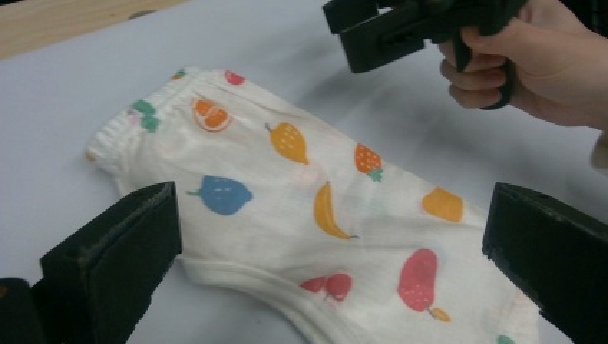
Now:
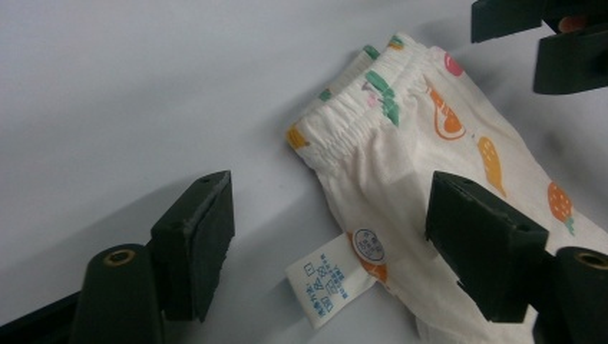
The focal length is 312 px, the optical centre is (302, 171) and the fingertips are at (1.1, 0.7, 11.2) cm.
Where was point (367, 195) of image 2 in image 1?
[133, 183]
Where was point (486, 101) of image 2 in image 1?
[273, 96]
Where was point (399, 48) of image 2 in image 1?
[179, 77]
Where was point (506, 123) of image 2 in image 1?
[297, 108]
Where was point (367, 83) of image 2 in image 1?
[132, 109]
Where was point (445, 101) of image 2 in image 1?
[216, 105]
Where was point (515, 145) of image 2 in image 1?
[315, 123]
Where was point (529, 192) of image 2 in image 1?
[335, 156]
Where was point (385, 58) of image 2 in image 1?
[162, 88]
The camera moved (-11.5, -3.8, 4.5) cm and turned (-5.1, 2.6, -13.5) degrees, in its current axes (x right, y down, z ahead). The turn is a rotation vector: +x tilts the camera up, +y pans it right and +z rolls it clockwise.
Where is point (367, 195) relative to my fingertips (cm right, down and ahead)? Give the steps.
In image 1: (133, 183)
Lens distortion: small
With the camera's turn undone = (133, 183) rotated by (5.1, -2.6, 13.5) degrees = (118, 113)
Parallax in x = 118 - 367 = -249 px
Pixels from centre = 118 - 302 = -184 px
Depth = (focal length × move right - pixels from centre × move ahead) / parallax = (312 × (-11.5) - (-184) × 4.5) / (-249) = (-3588 - (-828)) / (-249) = -2760 / (-249) = 11.1 cm
Right of the camera = (x - centre x) × depth / focal length = (367 - 302) × 11.1 / 312 = 2.3 cm
Down from the camera = (y - centre y) × depth / focal length = (195 - 171) × 11.1 / 312 = 0.9 cm
Offset = (right, down, depth) - fingertips = (2.3, 0.9, 11.1) - (1.1, 0.7, 11.2) = (1.2, 0.2, -0.1) cm
Would the fingertips close on that exact spot? yes
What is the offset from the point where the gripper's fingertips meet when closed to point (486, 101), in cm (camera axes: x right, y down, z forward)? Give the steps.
In image 1: (273, 96)
Lens distortion: small
With the camera's turn undone = (273, 96) rotated by (5.1, -2.6, 13.5) degrees = (280, 59)
Parallax in x = 280 - 486 = -206 px
Pixels from centre = 280 - 302 = -22 px
Depth = (focal length × move right - pixels from centre × move ahead) / parallax = (312 × (-11.5) - (-22) × 4.5) / (-206) = (-3588 - (-99)) / (-206) = -3489 / (-206) = 16.9 cm
Right of the camera ≈ 10.1 cm
Down from the camera ≈ -3.9 cm
Offset = (right, down, depth) - fingertips = (10.1, -3.9, 16.9) - (1.1, 0.7, 11.2) = (9.0, -4.6, 5.7) cm
Would the fingertips close on that exact spot? no
